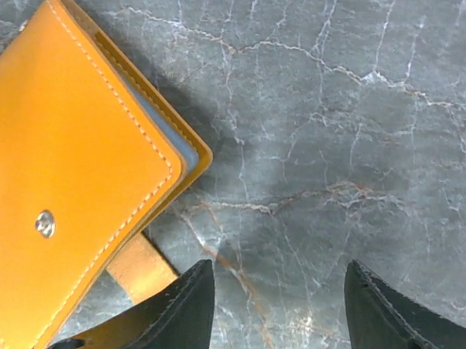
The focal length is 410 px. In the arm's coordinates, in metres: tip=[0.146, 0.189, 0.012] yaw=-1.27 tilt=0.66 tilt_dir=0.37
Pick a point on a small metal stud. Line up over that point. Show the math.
Small metal stud: at (44, 223)
Spot straight below the gripper: (280, 260)
Error right in the image: about -0.073 m
Error up in the image: about 0.022 m
Image right, in the arm's axes = (cos(yaw), sin(yaw)) = (cos(-1.27), sin(-1.27)) = (0.296, -0.955)
Image up, in the arm's axes = (-sin(yaw), cos(yaw)) = (0.955, 0.296)
Move = error right * image right + error up * image up = -0.073 * (0.296, -0.955) + 0.022 * (0.955, 0.296) = (-0.001, 0.076) m
Target = tip + move = (0.146, 0.189) + (-0.001, 0.076) = (0.145, 0.265) m
Distance to move = sqrt((-0.001)^2 + 0.076^2) = 0.076 m
Lined up already (within 0.02 m)? 0.076 >= 0.02, so no
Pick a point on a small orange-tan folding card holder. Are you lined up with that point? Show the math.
Small orange-tan folding card holder: at (75, 150)
Spot straight below the gripper: (280, 260)
Error right in the image: about -0.060 m
Error up in the image: about 0.044 m
Image right, in the arm's axes = (cos(yaw), sin(yaw)) = (cos(-1.27), sin(-1.27)) = (0.296, -0.955)
Image up, in the arm's axes = (-sin(yaw), cos(yaw)) = (0.955, 0.296)
Move = error right * image right + error up * image up = -0.060 * (0.296, -0.955) + 0.044 * (0.955, 0.296) = (0.024, 0.070) m
Target = tip + move = (0.146, 0.189) + (0.024, 0.070) = (0.170, 0.259) m
Distance to move = sqrt(0.024^2 + 0.070^2) = 0.074 m
Lined up (within 0.02 m)? 0.074 >= 0.02, so no
